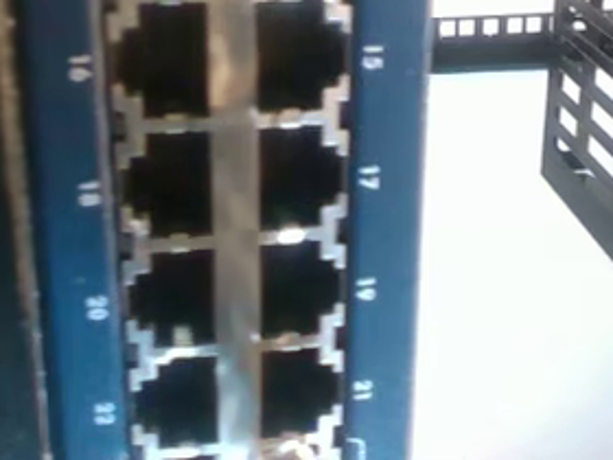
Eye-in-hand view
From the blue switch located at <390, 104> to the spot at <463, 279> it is 3.176 m.
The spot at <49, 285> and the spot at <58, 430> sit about 0.019 m from each other.
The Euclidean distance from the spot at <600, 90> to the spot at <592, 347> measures 3.237 m.
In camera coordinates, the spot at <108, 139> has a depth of 0.145 m.
